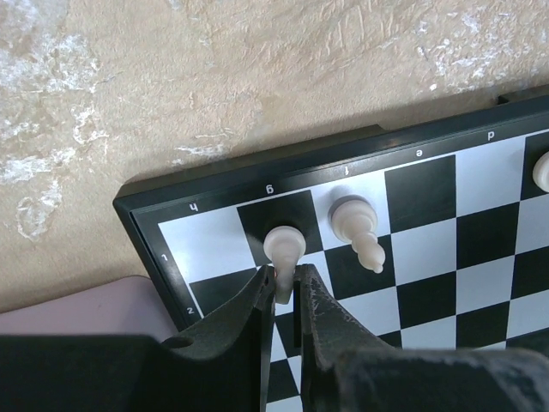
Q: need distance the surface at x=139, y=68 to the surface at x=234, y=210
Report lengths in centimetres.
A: 6.5
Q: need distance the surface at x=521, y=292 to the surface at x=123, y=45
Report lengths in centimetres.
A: 22.2
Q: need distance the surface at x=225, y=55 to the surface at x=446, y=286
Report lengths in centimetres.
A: 15.0
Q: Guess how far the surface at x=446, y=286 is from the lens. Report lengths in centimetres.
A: 18.1
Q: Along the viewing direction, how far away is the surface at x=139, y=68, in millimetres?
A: 144
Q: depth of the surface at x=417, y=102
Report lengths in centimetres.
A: 15.5
